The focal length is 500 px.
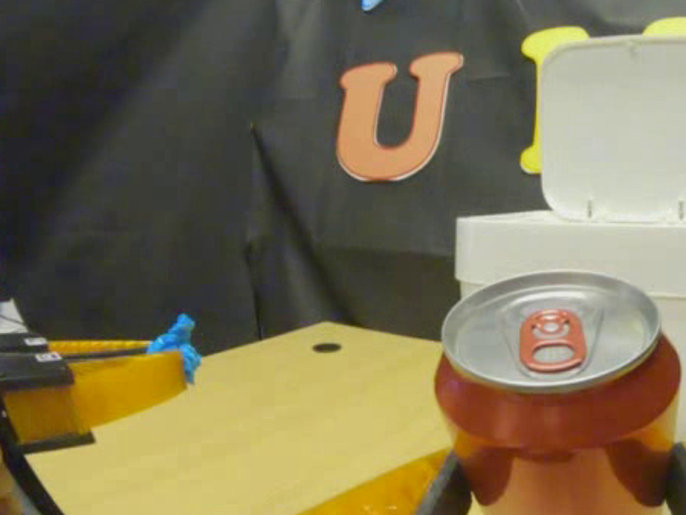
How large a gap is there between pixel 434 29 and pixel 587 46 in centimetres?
62.2

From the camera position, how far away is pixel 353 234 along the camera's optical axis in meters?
1.048

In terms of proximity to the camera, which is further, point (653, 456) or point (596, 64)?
point (596, 64)

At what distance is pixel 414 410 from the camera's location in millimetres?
628

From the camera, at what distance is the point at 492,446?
102 millimetres

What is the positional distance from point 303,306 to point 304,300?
0.018 m

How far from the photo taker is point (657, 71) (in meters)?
0.345

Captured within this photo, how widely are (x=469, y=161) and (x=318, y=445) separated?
60.3 cm

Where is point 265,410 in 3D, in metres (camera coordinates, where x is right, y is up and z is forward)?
(-0.130, -0.237, 0.672)

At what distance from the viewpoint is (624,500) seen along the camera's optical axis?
9.8 cm

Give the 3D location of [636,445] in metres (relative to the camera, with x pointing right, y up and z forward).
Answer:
(0.062, -0.051, 0.090)

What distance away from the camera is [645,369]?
92 mm

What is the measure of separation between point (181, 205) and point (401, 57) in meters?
0.617

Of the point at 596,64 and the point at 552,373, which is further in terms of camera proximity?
the point at 596,64

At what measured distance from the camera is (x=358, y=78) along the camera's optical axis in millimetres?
1057

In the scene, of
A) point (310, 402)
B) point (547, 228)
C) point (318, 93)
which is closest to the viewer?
point (547, 228)

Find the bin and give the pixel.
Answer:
(645, 285)

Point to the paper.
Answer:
(177,340)

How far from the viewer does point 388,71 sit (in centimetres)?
99.8
